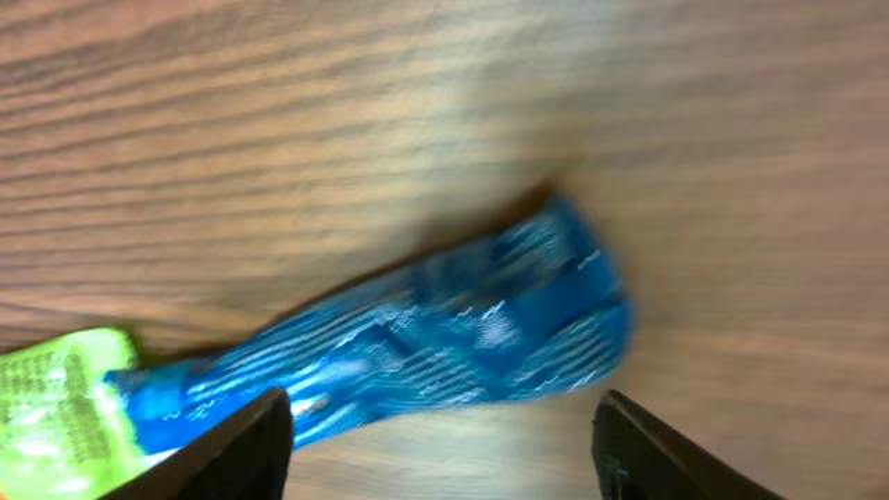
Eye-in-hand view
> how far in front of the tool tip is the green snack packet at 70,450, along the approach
6.7cm
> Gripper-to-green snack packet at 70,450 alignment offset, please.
16.2cm to the left; 9.0cm down
